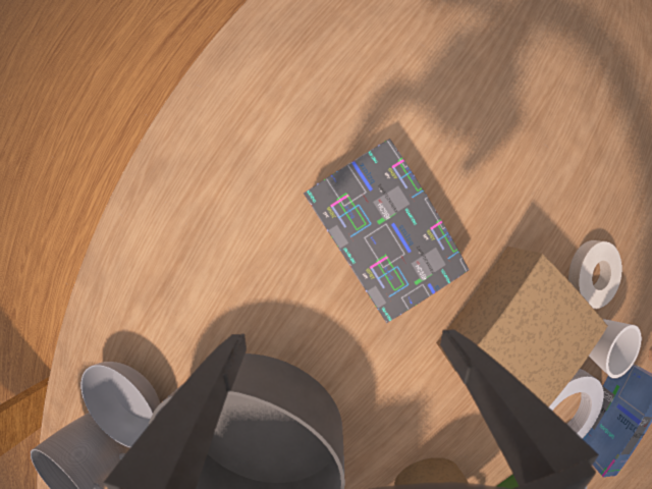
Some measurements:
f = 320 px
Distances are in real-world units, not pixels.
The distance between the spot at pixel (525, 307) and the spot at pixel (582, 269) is 4.3 in.
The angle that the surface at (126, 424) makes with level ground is 56°.
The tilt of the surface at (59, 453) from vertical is 0°.
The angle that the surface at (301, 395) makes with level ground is 87°.
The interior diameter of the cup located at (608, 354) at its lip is 2.0 in.
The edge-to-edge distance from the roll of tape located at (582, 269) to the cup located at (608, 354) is 0.5 in.
